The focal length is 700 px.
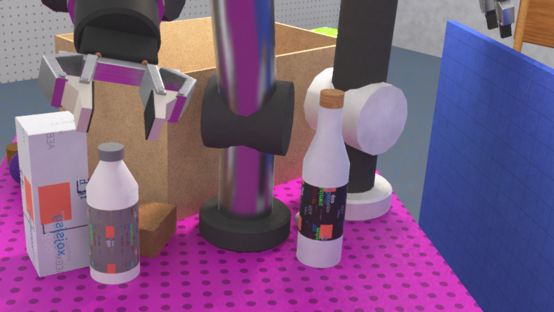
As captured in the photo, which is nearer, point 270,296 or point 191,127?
point 270,296

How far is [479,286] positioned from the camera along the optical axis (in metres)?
1.35

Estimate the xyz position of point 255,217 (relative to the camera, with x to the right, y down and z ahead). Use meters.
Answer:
(-0.030, 0.084, 0.957)

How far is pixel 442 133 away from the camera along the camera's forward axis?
152.5 cm

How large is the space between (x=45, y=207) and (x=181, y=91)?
406mm

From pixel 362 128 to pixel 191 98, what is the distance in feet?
0.80

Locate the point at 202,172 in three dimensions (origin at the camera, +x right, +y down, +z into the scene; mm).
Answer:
(-110, 24, 1028)

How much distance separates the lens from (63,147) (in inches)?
32.24

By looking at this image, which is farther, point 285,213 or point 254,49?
point 285,213

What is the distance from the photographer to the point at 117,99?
1031 mm

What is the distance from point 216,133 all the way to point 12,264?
308 millimetres

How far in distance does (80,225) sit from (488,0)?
0.80 meters

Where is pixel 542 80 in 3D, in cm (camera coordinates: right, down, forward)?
(42.8, -12.1, 112.6)

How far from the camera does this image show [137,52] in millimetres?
515

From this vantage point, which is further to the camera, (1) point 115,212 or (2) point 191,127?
(2) point 191,127

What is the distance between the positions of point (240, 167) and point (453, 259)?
718mm

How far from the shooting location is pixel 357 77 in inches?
39.29

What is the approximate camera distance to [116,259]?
845mm

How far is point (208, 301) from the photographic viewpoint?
2.735 feet

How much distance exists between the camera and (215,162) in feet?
3.42

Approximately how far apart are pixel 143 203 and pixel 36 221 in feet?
0.57
